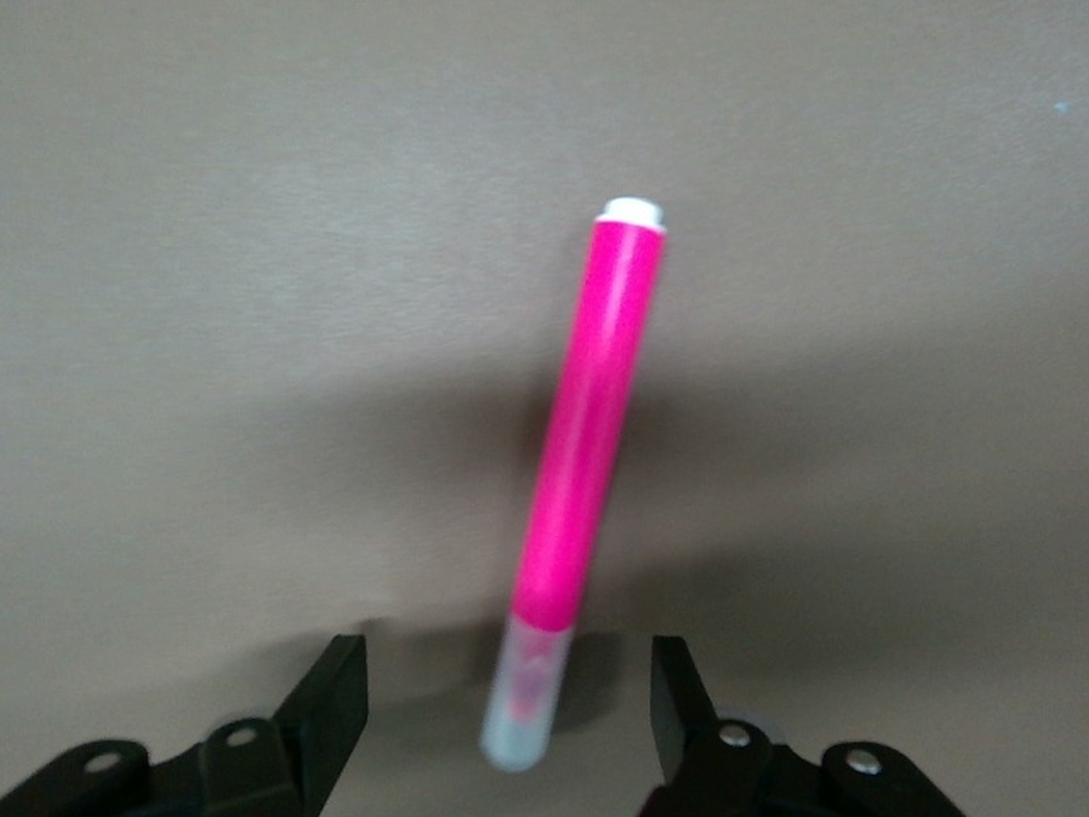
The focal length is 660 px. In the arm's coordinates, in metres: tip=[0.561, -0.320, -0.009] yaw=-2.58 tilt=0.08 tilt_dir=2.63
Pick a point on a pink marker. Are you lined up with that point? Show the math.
Pink marker: pixel (587, 468)
Spot straight below the gripper: (508, 665)
Gap right in the picture ~ 0.019 m
Gap up in the picture ~ 0.054 m
Picture right, in the arm's axes = (cos(yaw), sin(yaw)) = (cos(-2.58), sin(-2.58)) = (-0.846, -0.533)
Picture up, in the arm's axes = (-sin(yaw), cos(yaw)) = (0.533, -0.846)
Move = gap right * picture right + gap up * picture up = 0.019 * (-0.846, -0.533) + 0.054 * (0.533, -0.846) = (0.013, -0.056) m
New position = tip + move = (0.561, -0.320) + (0.013, -0.056) = (0.574, -0.376) m
Length of the move = sqrt(0.013**2 + (-0.056)**2) = 0.057 m
Lined up (within 0.02 m)? 0.057 >= 0.02, so no
